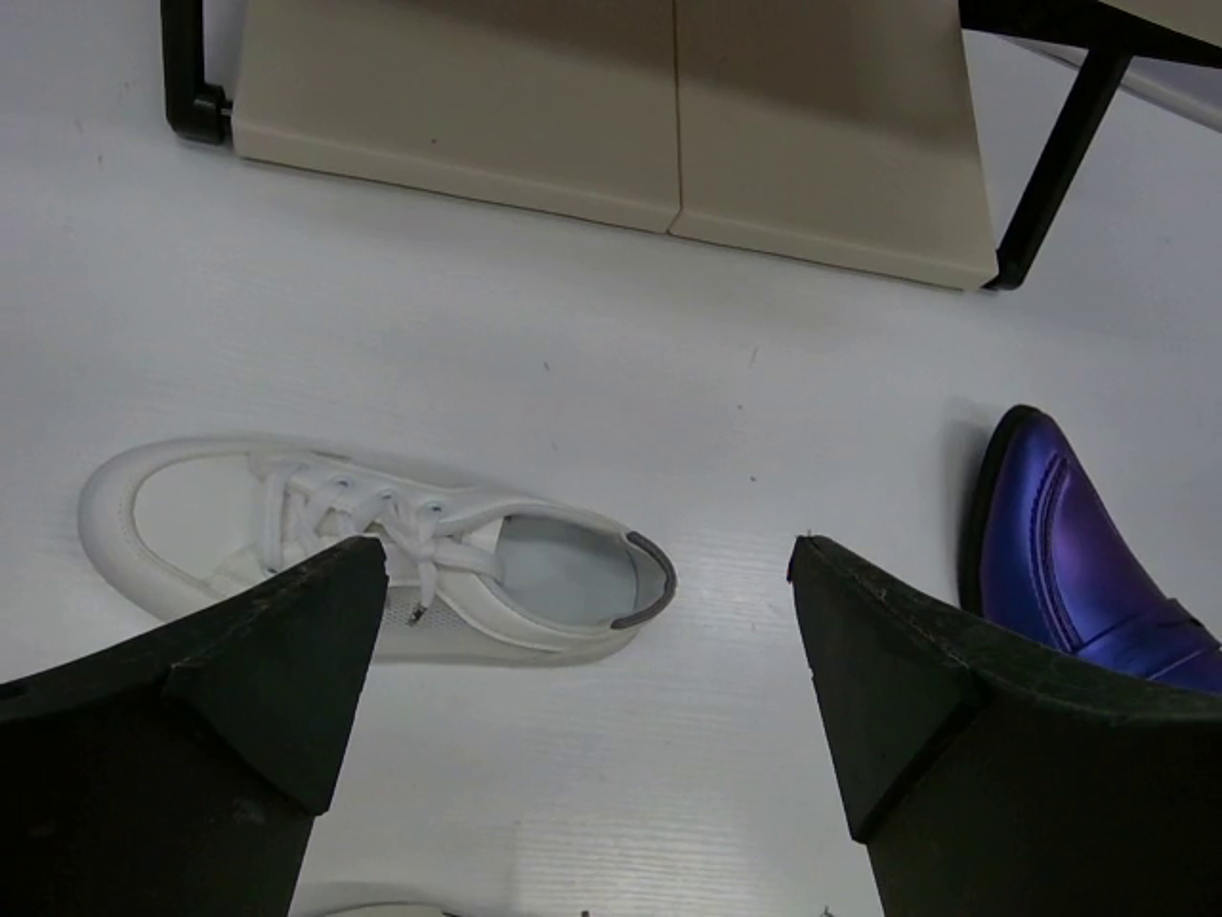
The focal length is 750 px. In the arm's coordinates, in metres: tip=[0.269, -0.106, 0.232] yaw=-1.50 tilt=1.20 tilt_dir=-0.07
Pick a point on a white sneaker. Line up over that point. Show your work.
White sneaker: at (493, 606)
Going straight down, the gripper lands at: (467, 617)
Gap right in the picture: about 0.009 m
Gap up in the picture: about 0.004 m
Picture right, in the arm's axes = (cos(yaw), sin(yaw)) = (cos(-1.50), sin(-1.50)) = (0.071, -0.997)
Picture up, in the arm's axes = (-sin(yaw), cos(yaw)) = (0.997, 0.071)
Move = gap right * picture right + gap up * picture up = 0.009 * (0.071, -0.997) + 0.004 * (0.997, 0.071) = (0.005, -0.009) m
Target = tip + move = (0.269, -0.106) + (0.005, -0.009) = (0.274, -0.115) m
Distance to move = sqrt(0.005^2 + (-0.009)^2) = 0.010 m
Lined up before moving (within 0.02 m)? 0.010 < 0.02, so yes
